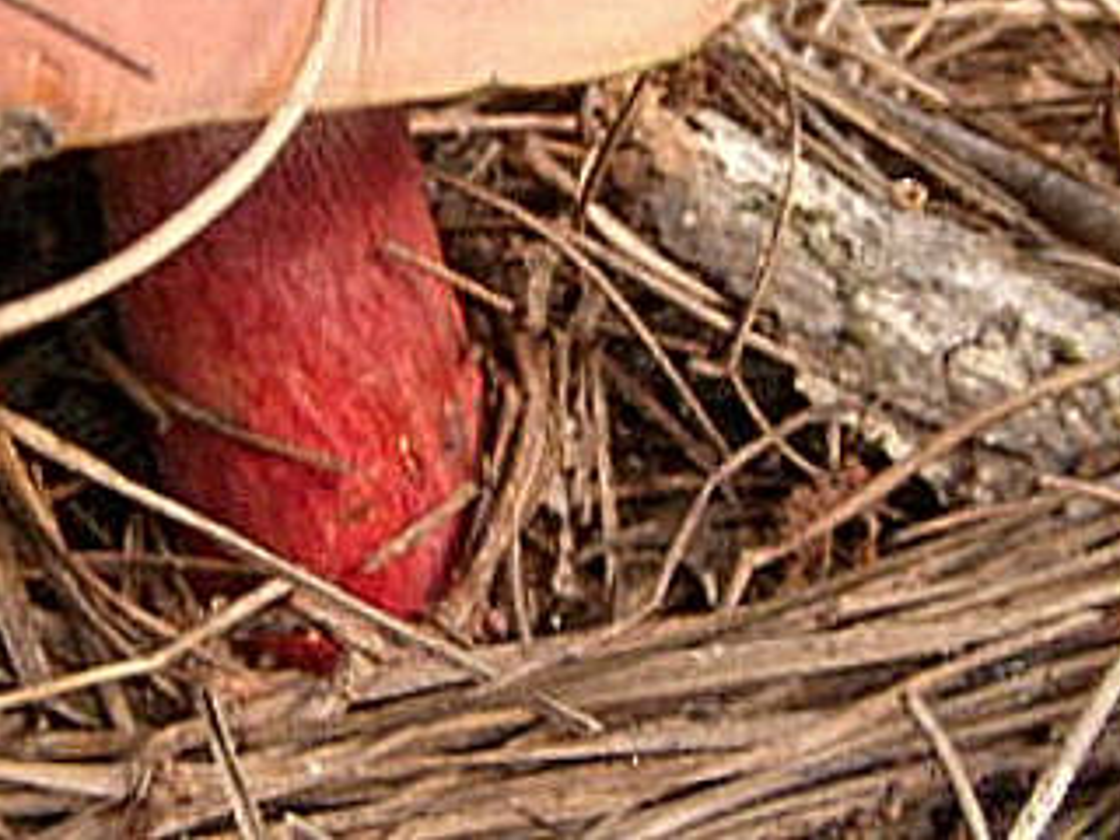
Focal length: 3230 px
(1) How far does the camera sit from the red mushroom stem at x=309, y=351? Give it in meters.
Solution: 0.309
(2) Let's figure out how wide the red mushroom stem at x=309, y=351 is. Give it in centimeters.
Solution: 2.8
